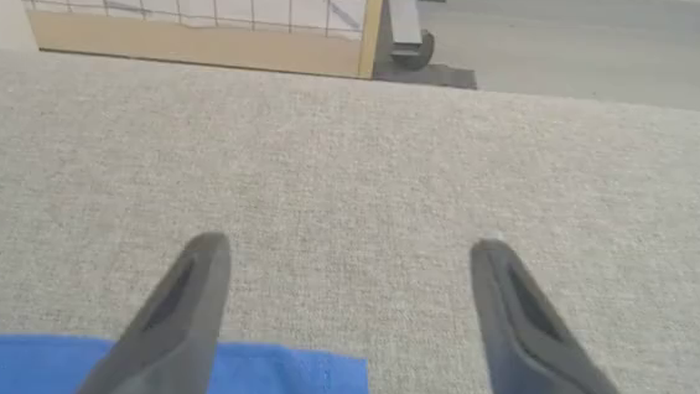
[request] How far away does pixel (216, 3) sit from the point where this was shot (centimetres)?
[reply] around 70.7 centimetres
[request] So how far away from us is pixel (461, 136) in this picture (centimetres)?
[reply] around 26.1 centimetres
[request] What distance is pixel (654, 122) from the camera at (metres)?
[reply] around 0.286 metres
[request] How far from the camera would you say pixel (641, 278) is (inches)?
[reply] around 8.7 inches
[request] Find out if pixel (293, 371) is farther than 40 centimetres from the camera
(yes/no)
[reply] no
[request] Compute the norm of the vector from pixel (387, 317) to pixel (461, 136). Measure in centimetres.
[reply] around 9.8 centimetres
